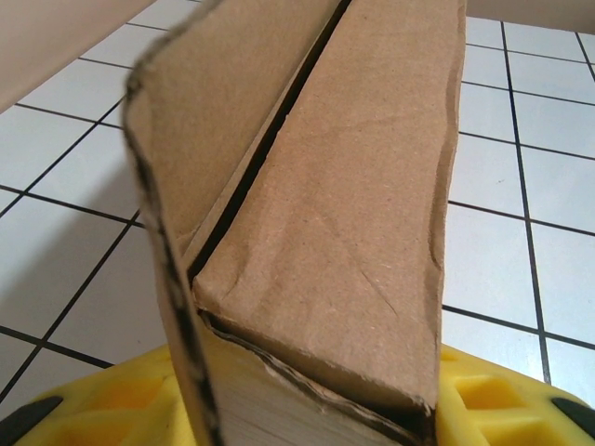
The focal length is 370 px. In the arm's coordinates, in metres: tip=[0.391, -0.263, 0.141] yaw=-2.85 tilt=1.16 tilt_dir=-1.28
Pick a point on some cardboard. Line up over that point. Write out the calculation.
Cardboard: at (300, 220)
Going straight down, the gripper lands at: (301, 358)
Error right in the image ≈ -0.002 m
Error up in the image ≈ 0.019 m
Image right, in the arm's axes = (cos(yaw), sin(yaw)) = (cos(-2.85), sin(-2.85)) = (-0.958, -0.287)
Image up, in the arm's axes = (-sin(yaw), cos(yaw)) = (0.287, -0.958)
Move = error right × image right + error up × image up = -0.002 × (-0.958, -0.287) + 0.019 × (0.287, -0.958) = (0.007, -0.018) m
Target = tip + move = (0.391, -0.263) + (0.007, -0.018) = (0.398, -0.281) m
Length of the move = √(0.007² + (-0.018)²) = 0.019 m
Lined up before the move (within 0.02 m)? 0.019 < 0.02, so yes
